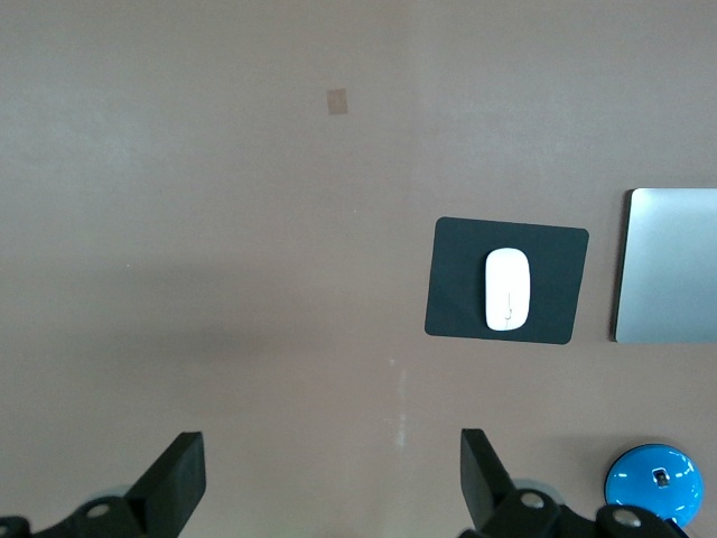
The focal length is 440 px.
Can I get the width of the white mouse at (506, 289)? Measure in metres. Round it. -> About 0.06 m
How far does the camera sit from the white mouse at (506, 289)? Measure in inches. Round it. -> About 22 in
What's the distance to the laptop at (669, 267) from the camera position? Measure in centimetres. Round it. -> About 58 cm
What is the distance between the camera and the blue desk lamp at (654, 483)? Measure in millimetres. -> About 629 mm
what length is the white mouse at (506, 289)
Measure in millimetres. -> About 109 mm
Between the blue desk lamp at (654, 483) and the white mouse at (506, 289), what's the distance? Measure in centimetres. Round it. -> About 38 cm
